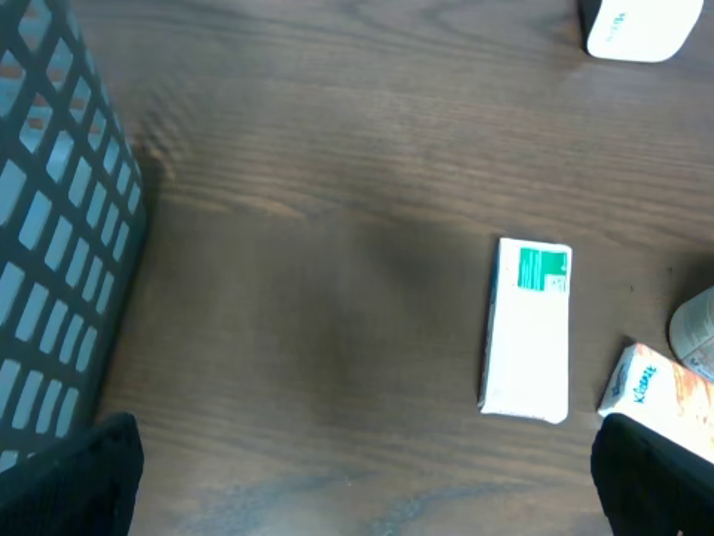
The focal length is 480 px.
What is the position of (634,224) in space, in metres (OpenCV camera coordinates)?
(0.223, -0.035, 0.381)

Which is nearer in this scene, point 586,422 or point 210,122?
point 586,422

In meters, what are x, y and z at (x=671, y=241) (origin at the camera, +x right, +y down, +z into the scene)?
(0.249, -0.021, 0.374)

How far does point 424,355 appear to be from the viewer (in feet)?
1.105

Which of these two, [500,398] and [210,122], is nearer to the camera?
[500,398]

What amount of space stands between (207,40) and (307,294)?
0.279 m

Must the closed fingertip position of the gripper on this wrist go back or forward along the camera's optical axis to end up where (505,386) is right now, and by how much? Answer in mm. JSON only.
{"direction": "forward", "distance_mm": 209}

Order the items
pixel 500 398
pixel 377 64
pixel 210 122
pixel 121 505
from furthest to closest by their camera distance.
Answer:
pixel 377 64 > pixel 210 122 > pixel 500 398 > pixel 121 505

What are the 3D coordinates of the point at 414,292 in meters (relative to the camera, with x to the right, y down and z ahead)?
(0.042, 0.018, 0.356)

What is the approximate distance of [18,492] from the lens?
0.220ft

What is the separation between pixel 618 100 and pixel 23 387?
0.493 m

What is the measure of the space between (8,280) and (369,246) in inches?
9.03

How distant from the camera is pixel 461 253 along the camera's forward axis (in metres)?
0.369

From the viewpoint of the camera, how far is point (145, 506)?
0.296m

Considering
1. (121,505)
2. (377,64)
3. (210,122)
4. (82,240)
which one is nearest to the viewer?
(121,505)

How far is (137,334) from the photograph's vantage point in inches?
13.42

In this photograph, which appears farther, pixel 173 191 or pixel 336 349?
pixel 173 191

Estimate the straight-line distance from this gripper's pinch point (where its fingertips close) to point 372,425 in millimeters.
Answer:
233

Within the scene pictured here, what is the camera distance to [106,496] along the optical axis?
0.088 meters

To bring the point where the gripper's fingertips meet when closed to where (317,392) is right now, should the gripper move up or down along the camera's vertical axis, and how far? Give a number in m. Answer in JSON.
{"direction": "down", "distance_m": 0.050}

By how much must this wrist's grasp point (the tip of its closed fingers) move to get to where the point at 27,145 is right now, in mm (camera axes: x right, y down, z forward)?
(-143, -87, 115)

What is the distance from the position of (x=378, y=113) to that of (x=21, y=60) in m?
0.278

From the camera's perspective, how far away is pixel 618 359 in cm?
33.6

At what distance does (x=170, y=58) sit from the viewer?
45.1 centimetres

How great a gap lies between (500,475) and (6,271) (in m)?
0.291

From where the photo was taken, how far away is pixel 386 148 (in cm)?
41.0

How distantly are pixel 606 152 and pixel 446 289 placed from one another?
0.638 feet
